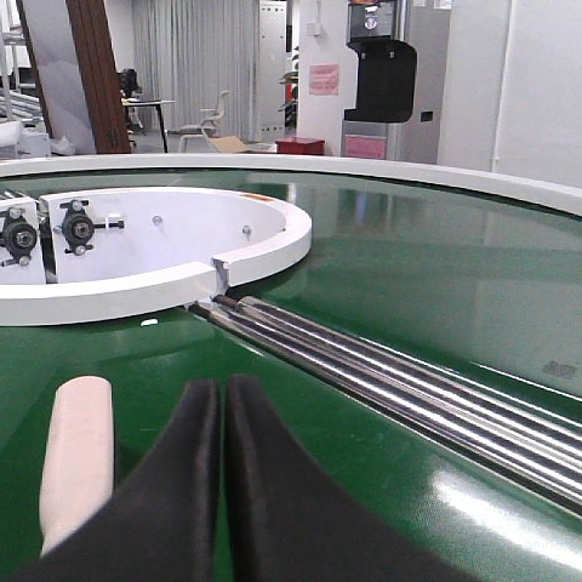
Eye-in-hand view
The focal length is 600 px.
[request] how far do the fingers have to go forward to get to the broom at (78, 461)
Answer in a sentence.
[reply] Projected onto the approach axis, the distance from the fingertips to the broom at (78, 461) comes to 16.6 centimeters.
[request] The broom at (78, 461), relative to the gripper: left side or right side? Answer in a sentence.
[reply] To reach the broom at (78, 461), the hand has to go left.
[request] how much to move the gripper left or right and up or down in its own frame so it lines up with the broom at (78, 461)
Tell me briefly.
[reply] You'd move 7.4 centimeters left and 14.2 centimeters down.
